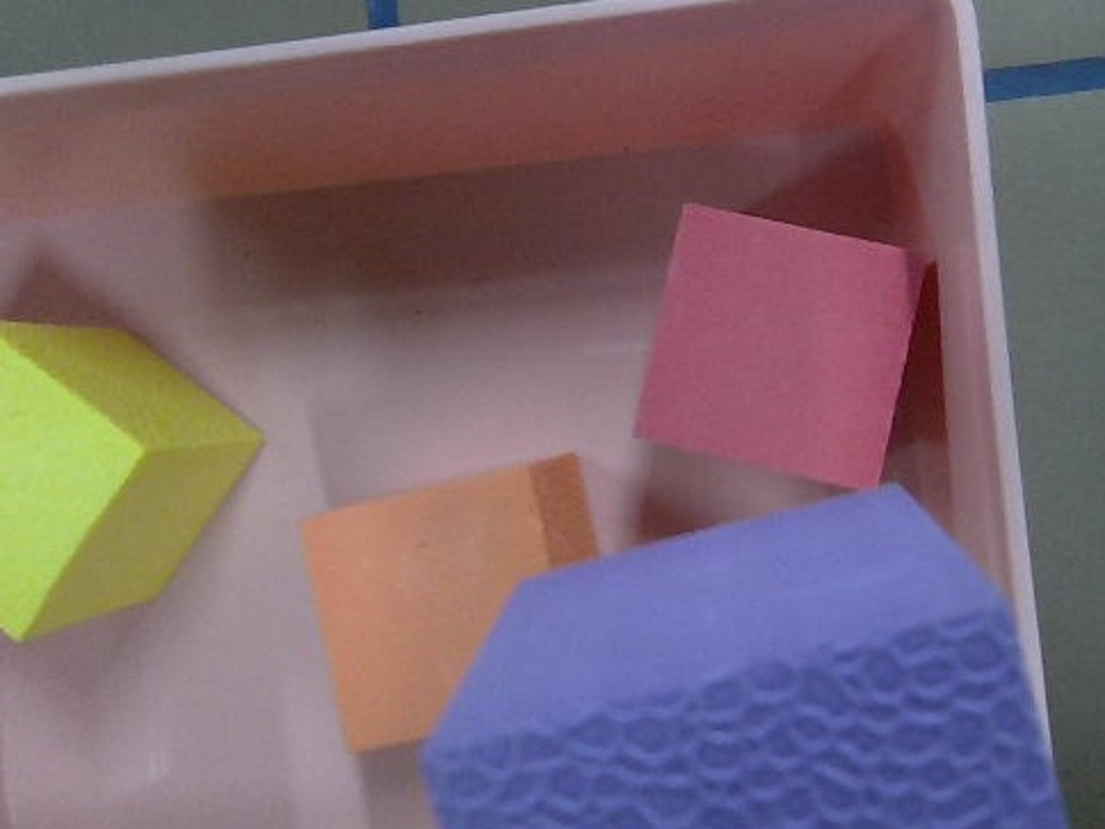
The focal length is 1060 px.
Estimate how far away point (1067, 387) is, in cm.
31.5
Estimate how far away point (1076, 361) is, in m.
0.316
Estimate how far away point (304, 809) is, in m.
0.331
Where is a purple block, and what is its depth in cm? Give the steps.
Location: (788, 693)
Edge pixels: (464, 681), (1023, 681)
Apparent size = 1023 − 464 = 559 px
True size ≈ 5.6 cm
Depth = focal length × true size ÷ apparent size = 1060 × 5.6 ÷ 559 = 10.6 cm
